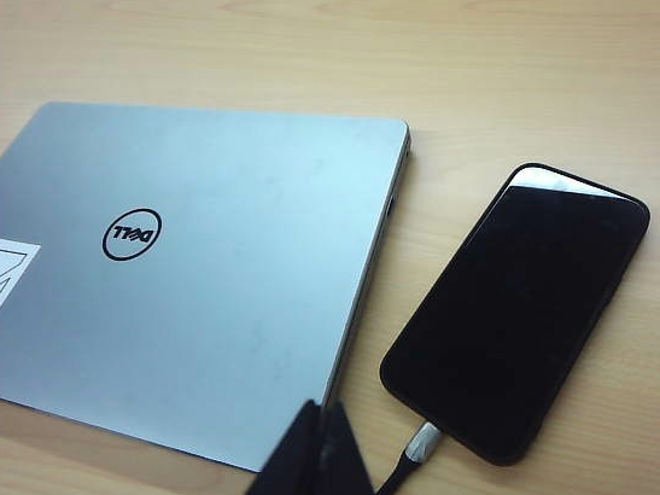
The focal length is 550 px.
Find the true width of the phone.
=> About 8.0 centimeters
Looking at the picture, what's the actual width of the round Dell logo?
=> About 4.0 centimeters
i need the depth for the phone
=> About 27.3 centimeters
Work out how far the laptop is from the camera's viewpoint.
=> About 34.0 centimeters
